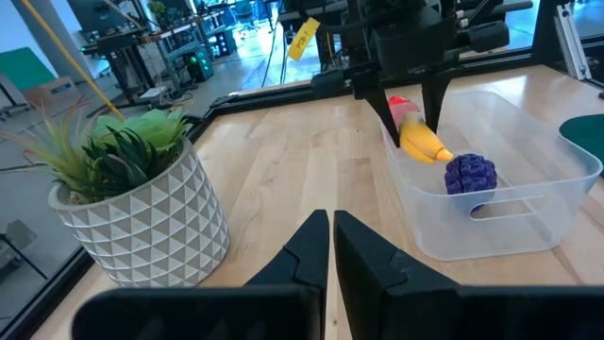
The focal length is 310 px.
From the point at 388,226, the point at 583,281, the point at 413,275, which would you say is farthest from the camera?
the point at 388,226

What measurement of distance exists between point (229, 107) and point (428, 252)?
24.16 inches

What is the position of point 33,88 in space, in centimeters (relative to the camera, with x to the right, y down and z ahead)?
(-420.0, -131.8, 468.6)

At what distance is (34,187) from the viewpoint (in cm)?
258.0

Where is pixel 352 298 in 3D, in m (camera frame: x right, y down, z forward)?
(0.013, 0.034, 0.081)

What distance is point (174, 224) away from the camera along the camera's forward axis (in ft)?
0.926

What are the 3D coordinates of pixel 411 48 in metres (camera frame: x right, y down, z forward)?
(0.084, -0.098, 0.238)

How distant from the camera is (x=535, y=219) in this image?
0.253 metres

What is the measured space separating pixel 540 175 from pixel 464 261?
113 millimetres

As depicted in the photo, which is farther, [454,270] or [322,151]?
[322,151]

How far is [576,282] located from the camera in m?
0.243

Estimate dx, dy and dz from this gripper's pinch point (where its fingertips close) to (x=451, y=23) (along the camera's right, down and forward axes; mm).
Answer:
(102, -134, 122)

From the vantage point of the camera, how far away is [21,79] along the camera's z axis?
4599mm

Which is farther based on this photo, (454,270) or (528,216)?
(454,270)

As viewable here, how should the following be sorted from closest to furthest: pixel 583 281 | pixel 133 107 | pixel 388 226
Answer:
pixel 583 281
pixel 388 226
pixel 133 107

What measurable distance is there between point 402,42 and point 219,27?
4.895 m

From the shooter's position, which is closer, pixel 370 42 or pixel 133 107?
pixel 370 42

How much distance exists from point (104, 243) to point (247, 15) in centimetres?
506.5

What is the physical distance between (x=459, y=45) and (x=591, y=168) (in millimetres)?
146

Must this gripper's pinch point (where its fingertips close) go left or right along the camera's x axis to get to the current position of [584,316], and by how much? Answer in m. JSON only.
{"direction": "right", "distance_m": 0.023}

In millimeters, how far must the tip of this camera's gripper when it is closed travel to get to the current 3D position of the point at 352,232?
24

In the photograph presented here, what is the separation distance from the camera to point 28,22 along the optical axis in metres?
4.527

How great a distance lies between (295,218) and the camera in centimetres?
37.8

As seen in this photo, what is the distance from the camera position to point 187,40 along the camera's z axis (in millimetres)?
4221

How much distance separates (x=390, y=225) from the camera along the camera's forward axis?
0.337 metres

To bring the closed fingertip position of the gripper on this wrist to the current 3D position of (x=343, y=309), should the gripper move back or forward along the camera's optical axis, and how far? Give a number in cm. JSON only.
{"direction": "forward", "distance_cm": 15.6}

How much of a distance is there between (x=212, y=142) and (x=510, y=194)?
21.13 inches
